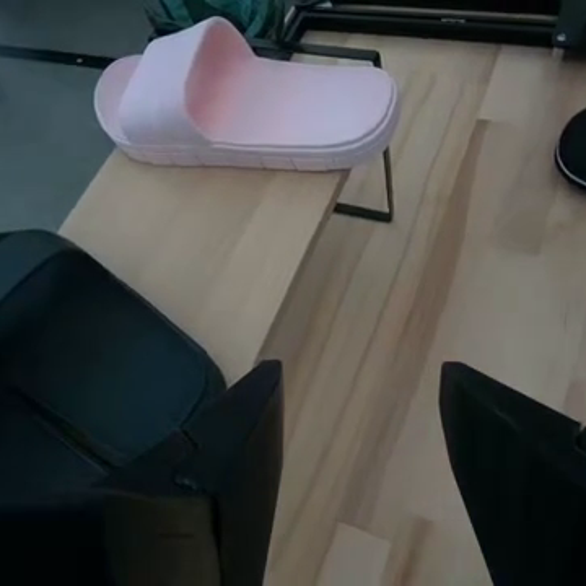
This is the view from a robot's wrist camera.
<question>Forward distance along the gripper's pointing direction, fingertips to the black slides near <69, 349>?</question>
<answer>17.8 centimetres</answer>
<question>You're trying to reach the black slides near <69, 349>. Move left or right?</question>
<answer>Left</answer>
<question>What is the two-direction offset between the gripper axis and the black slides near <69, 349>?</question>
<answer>15.2 centimetres to the left, 7.6 centimetres down</answer>
